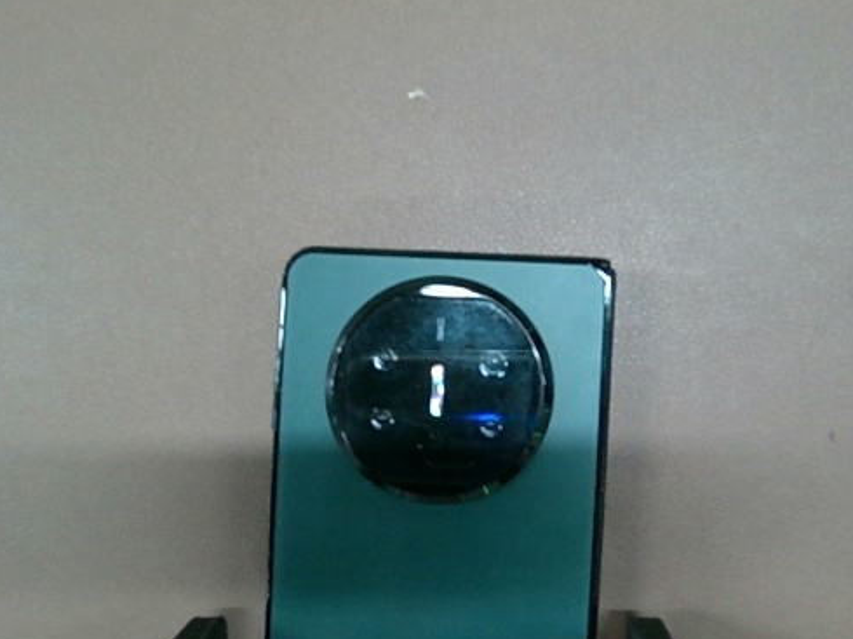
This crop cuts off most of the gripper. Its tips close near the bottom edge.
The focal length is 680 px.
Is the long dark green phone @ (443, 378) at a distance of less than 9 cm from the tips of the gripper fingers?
Yes

